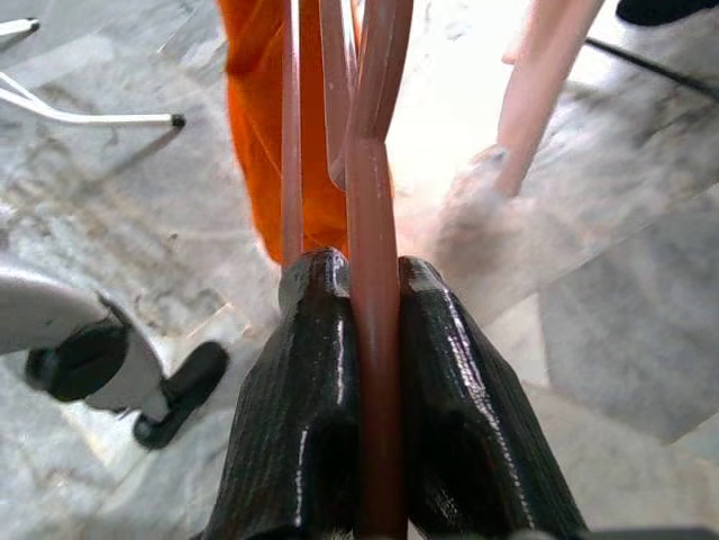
distance from the surface at (45, 209) to the surface at (401, 451) is roughly 107 cm
The surface at (45, 209) sits deeper in the scene than the surface at (130, 455), by 21 cm.
The surface at (515, 261) has a depth from the camera of 84 cm.
The surface at (515, 261) and the surface at (279, 331) sit about 83 cm from each other.
For the surface at (401, 451) versus the surface at (645, 271), closer to the camera is the surface at (401, 451).
The estimated depth of the surface at (369, 232) from the camera is 8 cm.
In this image, the depth of the surface at (279, 331) is roughly 7 cm.
Measured point to point, the surface at (130, 455) and the surface at (645, 271) are 93 cm apart.
